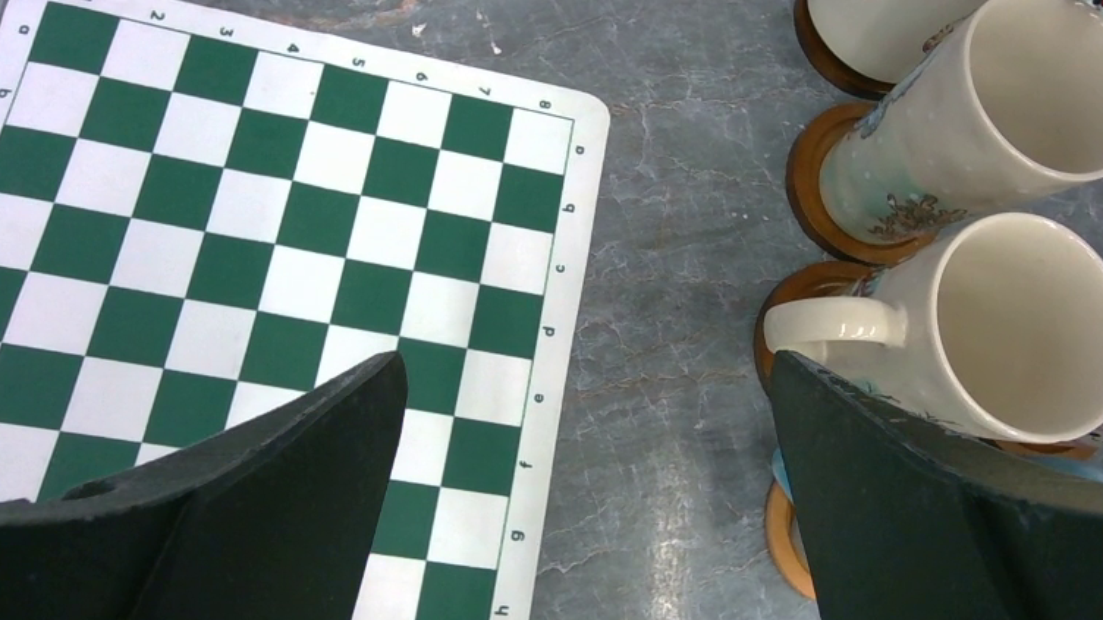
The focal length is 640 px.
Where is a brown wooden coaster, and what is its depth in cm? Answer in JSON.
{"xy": [781, 522], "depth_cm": 35.6}
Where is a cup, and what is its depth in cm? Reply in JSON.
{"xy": [954, 161], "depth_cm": 28.7}
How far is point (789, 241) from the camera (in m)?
0.399
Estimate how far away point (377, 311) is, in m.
0.344
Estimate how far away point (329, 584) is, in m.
0.105
